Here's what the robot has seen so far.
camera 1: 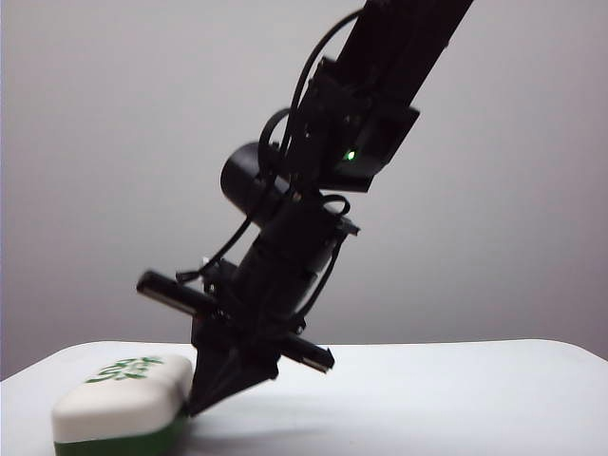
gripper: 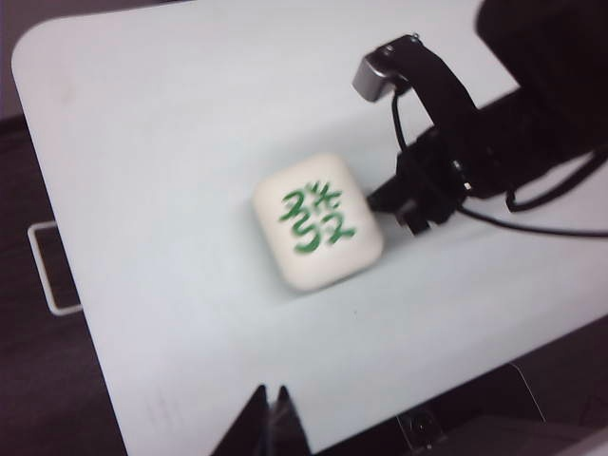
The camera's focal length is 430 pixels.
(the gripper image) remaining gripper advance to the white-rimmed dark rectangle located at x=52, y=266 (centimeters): 26
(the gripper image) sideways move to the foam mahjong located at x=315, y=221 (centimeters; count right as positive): 1
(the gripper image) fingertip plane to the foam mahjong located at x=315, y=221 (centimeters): 23
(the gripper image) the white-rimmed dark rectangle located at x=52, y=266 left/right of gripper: left
